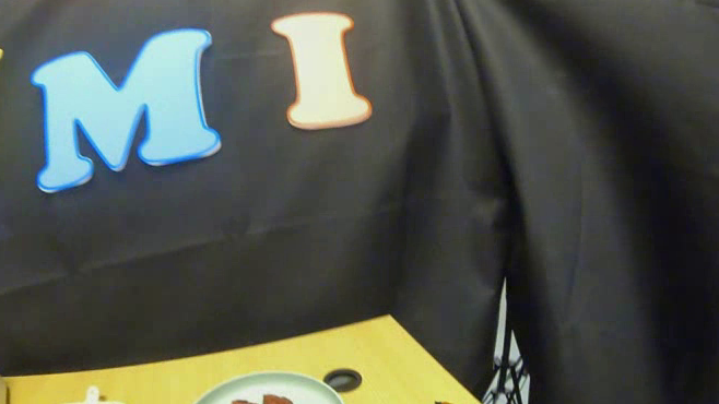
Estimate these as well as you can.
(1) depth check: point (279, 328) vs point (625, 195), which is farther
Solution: point (279, 328)
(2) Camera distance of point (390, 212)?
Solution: 71.1 centimeters
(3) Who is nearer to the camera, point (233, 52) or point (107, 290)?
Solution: point (107, 290)
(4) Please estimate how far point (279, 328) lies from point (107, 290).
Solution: 34.8 centimeters
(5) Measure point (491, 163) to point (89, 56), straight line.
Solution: 84.7 centimeters
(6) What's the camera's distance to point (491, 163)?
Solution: 71.8 centimeters
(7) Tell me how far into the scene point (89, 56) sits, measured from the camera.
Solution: 45.9 centimeters
